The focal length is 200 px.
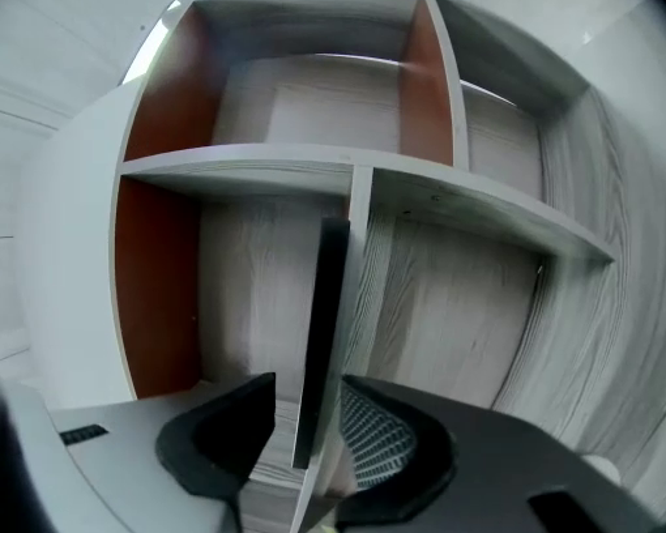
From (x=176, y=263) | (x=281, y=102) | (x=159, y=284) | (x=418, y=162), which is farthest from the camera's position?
(x=281, y=102)

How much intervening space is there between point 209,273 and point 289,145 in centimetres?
22.6

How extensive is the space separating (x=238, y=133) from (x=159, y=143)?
11.6 centimetres

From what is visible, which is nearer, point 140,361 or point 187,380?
point 140,361

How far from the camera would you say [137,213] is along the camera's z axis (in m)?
0.14

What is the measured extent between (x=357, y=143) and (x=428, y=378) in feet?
1.18

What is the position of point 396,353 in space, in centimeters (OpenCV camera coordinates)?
(9.4, 12.4, 26.6)

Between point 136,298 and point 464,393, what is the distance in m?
0.50

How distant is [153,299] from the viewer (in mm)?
170

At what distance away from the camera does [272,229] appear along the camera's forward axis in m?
0.25

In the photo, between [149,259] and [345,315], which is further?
[149,259]

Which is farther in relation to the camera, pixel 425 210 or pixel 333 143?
pixel 333 143

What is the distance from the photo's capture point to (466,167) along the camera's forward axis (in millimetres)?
115

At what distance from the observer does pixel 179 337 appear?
0.705 feet

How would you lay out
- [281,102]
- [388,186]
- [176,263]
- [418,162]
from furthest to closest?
[281,102] → [176,263] → [388,186] → [418,162]

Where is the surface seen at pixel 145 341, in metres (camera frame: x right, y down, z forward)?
(-0.210, 0.082, 0.155)

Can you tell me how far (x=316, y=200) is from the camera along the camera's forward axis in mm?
225

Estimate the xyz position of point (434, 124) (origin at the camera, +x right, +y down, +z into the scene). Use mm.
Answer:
(88, -121, 143)

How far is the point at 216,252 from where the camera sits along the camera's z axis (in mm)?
253

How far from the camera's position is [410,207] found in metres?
0.19

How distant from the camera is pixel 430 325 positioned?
0.26 metres

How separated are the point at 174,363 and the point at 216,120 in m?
0.36

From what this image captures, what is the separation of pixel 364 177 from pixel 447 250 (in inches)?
7.79
